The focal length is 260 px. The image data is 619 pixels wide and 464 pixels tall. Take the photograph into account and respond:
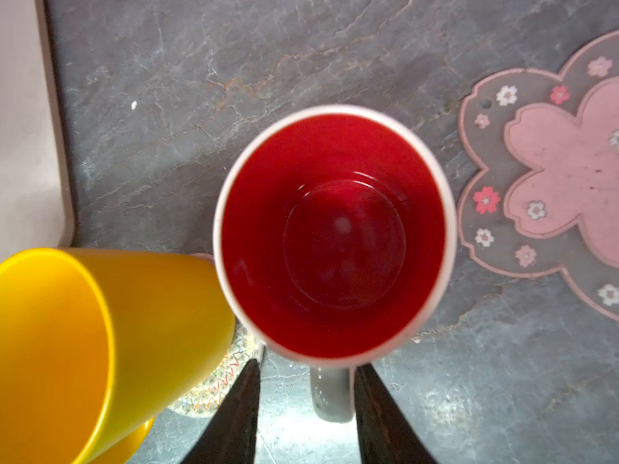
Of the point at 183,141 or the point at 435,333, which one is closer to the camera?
the point at 435,333

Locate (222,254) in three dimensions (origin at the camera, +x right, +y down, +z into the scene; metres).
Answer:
(-0.032, 0.007, 0.096)

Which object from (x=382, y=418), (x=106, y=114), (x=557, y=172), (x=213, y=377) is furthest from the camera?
(x=106, y=114)

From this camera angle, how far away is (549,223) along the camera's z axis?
15.6cm

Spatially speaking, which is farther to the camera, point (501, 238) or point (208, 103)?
point (208, 103)

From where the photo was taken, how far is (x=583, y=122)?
0.156 metres

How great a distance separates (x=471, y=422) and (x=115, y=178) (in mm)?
310

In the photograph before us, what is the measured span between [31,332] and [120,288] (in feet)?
0.217

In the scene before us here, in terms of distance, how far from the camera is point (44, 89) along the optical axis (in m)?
0.251

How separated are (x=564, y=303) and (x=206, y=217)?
23.5 cm

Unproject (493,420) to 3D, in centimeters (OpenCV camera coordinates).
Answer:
(10.4, 10.0, 15.5)

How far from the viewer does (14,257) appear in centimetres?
10.1

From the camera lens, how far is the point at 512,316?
0.157m

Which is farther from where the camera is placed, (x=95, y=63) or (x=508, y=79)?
(x=95, y=63)

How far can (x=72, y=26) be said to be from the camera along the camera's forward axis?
255 millimetres

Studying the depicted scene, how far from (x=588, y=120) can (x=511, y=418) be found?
166 mm

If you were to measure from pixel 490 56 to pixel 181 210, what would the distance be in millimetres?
242

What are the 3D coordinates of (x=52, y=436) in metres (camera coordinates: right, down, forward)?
(-0.106, 0.079, 0.108)

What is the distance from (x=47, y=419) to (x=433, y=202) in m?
0.182

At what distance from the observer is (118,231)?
22.0 cm

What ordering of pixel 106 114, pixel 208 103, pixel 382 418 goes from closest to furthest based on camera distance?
1. pixel 382 418
2. pixel 208 103
3. pixel 106 114

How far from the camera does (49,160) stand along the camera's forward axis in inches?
9.47

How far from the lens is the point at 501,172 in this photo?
0.164 m
